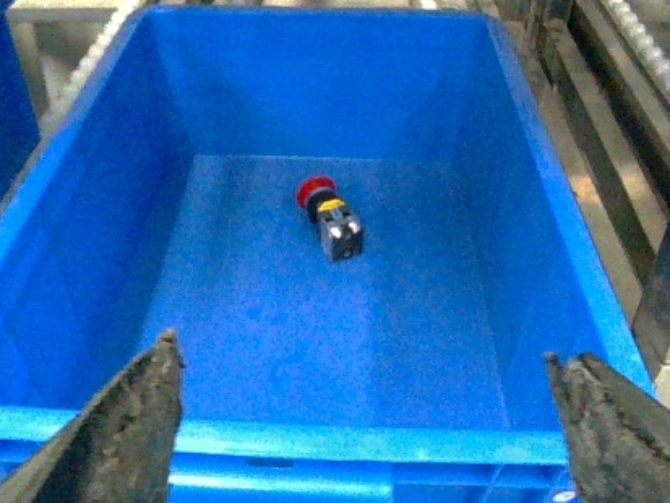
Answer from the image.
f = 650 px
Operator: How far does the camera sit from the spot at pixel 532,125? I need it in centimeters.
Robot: approx. 45.2 cm
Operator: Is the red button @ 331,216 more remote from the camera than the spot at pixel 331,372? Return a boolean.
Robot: true
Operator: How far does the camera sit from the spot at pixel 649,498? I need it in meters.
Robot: approx. 0.077 m
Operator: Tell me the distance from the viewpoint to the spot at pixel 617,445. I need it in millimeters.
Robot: approx. 83 mm
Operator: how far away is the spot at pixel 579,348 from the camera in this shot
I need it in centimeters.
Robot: approx. 33.0 cm
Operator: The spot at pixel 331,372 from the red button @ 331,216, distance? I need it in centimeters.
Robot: approx. 15.4 cm
